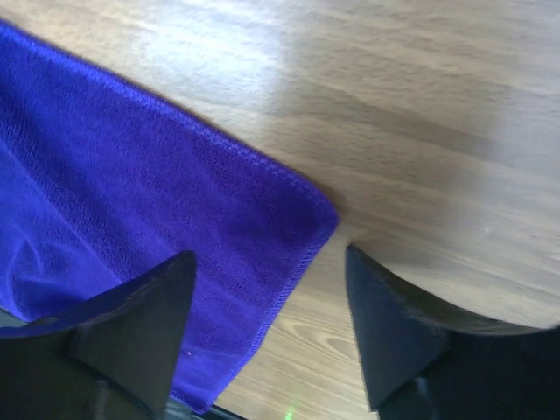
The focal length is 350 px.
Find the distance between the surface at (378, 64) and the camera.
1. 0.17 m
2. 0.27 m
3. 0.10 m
3

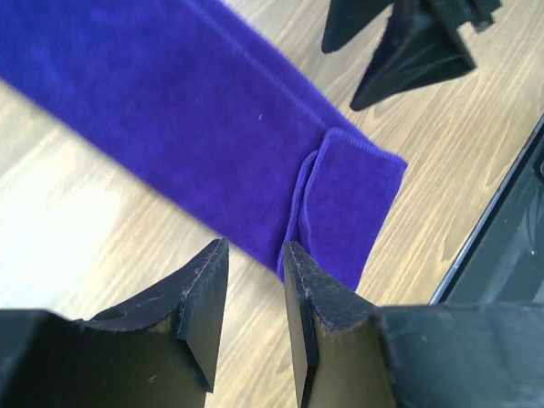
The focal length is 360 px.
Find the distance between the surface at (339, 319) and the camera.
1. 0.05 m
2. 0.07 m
2

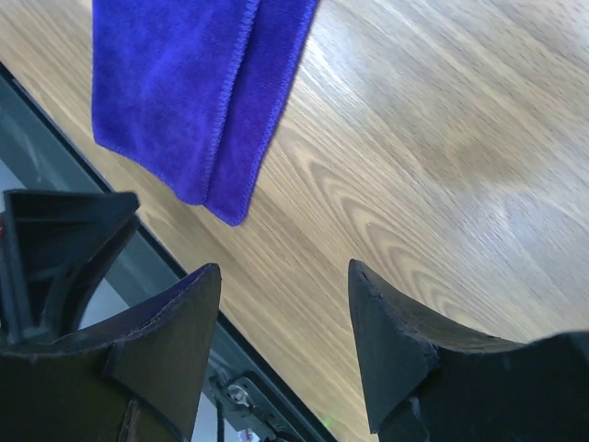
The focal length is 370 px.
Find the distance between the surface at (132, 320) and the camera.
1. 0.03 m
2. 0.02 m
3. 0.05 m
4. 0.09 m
4

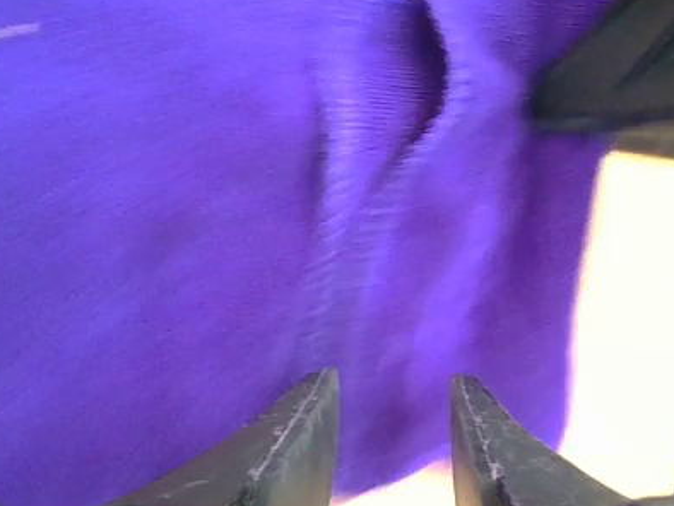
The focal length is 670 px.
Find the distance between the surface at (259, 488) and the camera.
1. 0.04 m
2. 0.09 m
2

